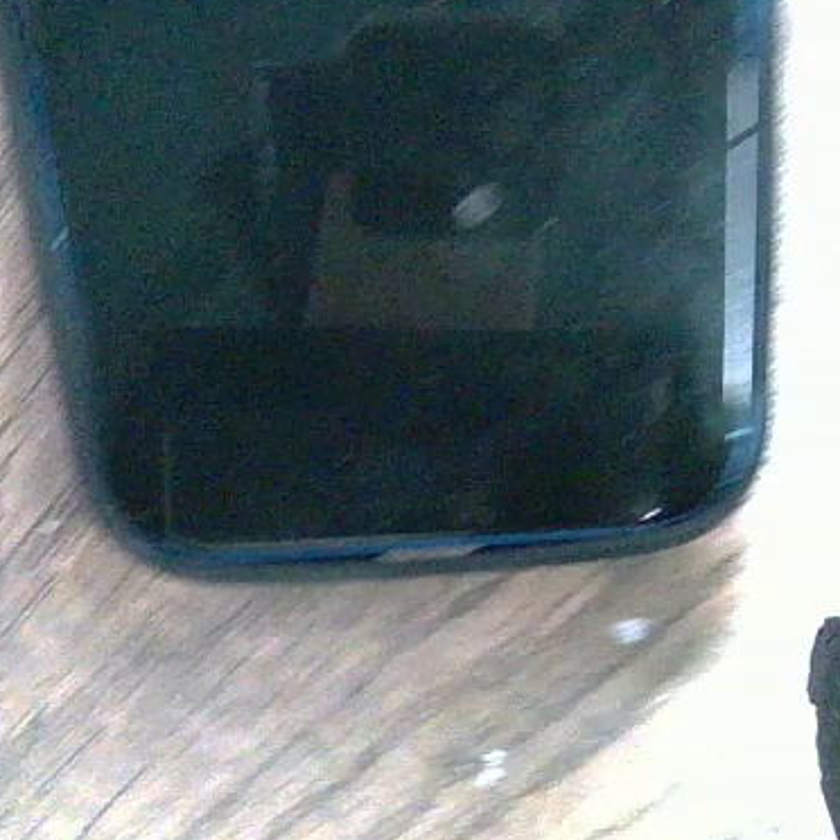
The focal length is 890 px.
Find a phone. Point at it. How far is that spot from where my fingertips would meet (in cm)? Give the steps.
Where the fingertips would meet: pixel (396, 677), depth ≈ 9.5 cm
Phone: pixel (394, 89), depth ≈ 9.4 cm
Forward = object depth - fingertip depth = 9.4 - 9.5 = -0.1 cm
Right of the fingertips ≈ 0.0 cm
Down from the fingertips ≈ -6.3 cm
Straight-line distance = √(forward² + right² + down²) = √((-0.1)² + 0.0² + (-6.3)²) = 6.3 cm
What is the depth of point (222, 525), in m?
0.10
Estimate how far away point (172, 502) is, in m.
0.10
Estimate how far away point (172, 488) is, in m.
0.10
